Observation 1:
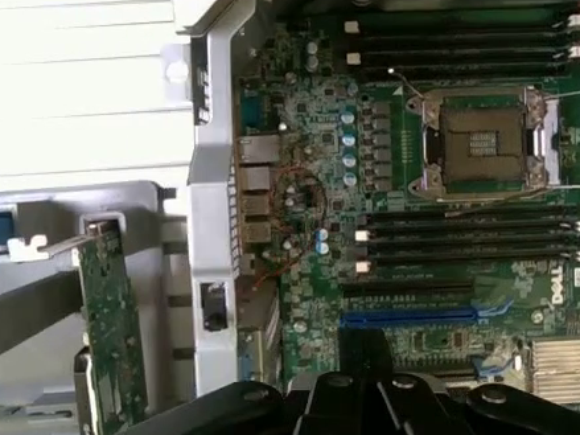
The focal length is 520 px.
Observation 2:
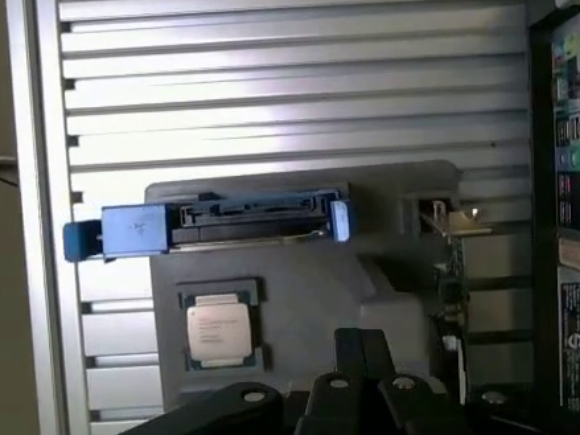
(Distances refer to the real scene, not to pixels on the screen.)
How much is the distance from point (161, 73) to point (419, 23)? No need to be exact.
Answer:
Roughly 0.18 m.
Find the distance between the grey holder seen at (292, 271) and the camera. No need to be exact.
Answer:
It's roughly 0.36 m from the lens.
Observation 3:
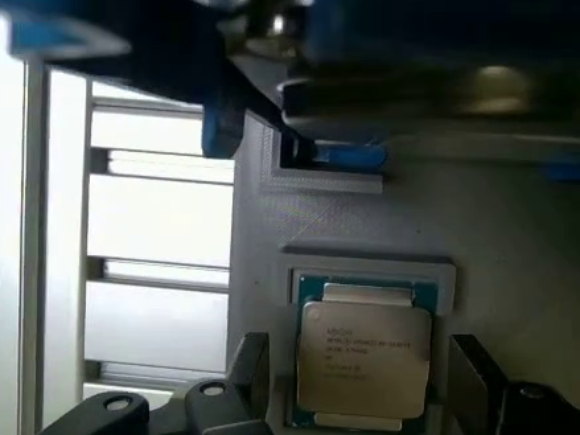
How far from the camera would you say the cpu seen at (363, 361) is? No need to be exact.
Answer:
It's about 0.16 m away.
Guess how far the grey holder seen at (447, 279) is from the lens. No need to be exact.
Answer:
Depth: 0.16 m.
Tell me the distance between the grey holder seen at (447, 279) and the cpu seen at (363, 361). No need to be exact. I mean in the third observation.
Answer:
Roughly 0.04 m.
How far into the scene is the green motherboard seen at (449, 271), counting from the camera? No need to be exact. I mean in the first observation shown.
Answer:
About 0.36 m.
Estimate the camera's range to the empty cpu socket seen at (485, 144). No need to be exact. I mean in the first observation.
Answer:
Somewhere near 0.35 m.
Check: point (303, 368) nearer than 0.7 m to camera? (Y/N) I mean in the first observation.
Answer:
Y
